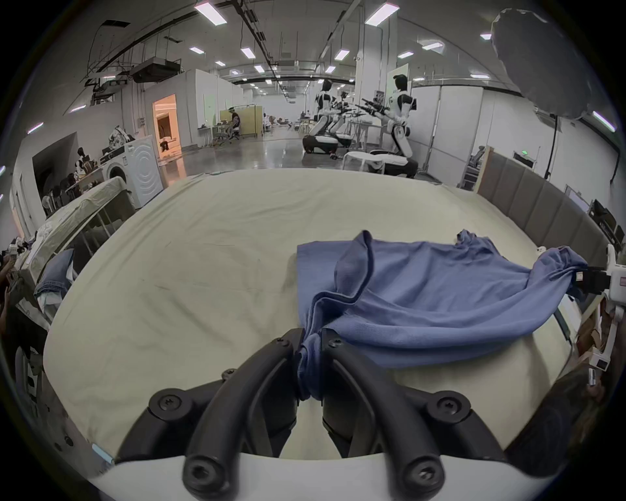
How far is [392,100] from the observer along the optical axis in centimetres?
179.7

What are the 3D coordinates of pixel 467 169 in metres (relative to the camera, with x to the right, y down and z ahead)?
(2.251, -1.205, 1.910)

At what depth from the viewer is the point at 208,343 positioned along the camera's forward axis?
21.8 centimetres

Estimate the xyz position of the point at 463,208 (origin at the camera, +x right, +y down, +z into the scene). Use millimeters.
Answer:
(712, -204, 676)

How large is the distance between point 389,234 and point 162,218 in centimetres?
71.0

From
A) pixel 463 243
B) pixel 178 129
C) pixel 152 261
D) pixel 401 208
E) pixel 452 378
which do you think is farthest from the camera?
pixel 178 129

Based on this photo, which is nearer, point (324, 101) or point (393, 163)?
point (393, 163)

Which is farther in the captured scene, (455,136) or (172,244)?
(455,136)

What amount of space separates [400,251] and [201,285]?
39.9 centimetres

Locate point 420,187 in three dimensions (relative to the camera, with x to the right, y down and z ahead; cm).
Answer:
(56.7, -34.0, 83.6)

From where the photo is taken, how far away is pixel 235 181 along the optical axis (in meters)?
0.74

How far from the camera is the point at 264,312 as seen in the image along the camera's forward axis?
0.880ft

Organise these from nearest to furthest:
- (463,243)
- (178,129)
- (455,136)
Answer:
(463,243) < (455,136) < (178,129)

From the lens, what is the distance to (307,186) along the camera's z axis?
0.69 metres

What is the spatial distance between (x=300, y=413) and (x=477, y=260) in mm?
493

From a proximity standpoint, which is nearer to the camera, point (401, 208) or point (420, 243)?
point (420, 243)

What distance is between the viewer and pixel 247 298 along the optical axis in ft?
0.94

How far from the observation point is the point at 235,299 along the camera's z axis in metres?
0.28

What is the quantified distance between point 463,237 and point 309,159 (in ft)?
10.92

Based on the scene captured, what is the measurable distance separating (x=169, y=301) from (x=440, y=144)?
3.77m

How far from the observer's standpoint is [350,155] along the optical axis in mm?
1409

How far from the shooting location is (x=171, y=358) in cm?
18.7

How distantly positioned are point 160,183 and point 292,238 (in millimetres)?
2713
